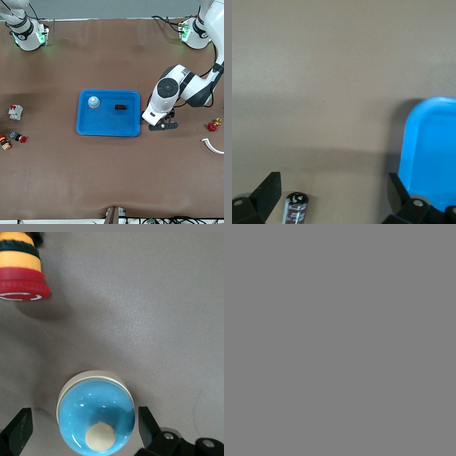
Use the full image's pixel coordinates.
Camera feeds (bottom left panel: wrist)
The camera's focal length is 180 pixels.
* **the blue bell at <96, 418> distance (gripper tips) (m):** 0.046
